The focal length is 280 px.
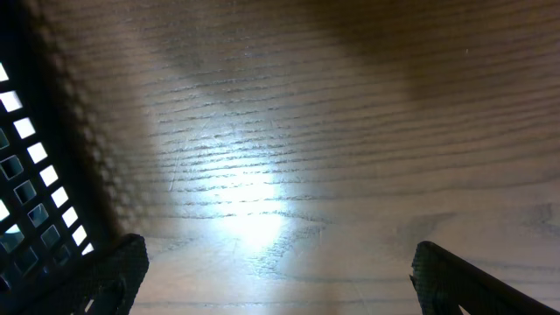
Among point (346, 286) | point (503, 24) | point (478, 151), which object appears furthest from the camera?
point (346, 286)

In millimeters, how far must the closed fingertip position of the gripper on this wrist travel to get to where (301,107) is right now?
80

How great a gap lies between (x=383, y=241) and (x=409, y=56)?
0.368 ft

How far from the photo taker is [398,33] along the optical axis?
0.131 m

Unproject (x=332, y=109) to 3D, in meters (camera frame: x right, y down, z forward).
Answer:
(0.028, -0.024, 0.147)

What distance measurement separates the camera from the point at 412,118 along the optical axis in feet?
0.484

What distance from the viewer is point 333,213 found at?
0.173m

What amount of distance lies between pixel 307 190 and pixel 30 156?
0.137 metres

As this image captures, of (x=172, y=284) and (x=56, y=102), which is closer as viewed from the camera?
(x=56, y=102)

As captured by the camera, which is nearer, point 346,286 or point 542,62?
point 542,62

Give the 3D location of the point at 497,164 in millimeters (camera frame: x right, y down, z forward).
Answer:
(124, 5, 158)

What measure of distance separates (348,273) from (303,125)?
11.1 centimetres

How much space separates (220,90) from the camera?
143 mm

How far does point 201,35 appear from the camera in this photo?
0.435 feet

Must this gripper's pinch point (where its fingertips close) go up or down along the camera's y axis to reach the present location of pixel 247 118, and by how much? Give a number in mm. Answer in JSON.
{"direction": "up", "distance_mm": 55}

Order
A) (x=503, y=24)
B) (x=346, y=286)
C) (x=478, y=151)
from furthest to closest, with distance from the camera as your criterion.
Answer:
(x=346, y=286) > (x=478, y=151) > (x=503, y=24)

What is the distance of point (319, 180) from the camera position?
164 mm

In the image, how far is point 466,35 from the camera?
13.1 cm

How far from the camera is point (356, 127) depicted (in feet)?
0.493

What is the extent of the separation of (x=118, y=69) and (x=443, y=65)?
0.159 meters

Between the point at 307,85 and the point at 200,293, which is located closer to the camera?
the point at 307,85

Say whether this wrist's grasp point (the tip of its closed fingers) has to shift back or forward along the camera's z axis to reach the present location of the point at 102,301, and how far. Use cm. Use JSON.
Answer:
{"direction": "back", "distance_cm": 1.8}

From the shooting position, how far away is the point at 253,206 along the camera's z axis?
17.2cm

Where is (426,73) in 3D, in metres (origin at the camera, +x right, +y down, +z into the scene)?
(0.073, -0.040, 0.138)

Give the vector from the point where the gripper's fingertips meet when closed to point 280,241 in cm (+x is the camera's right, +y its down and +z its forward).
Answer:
(0.2, 2.0, 8.8)

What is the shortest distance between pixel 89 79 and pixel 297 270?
0.548 ft

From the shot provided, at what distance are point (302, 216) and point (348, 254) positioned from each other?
43mm
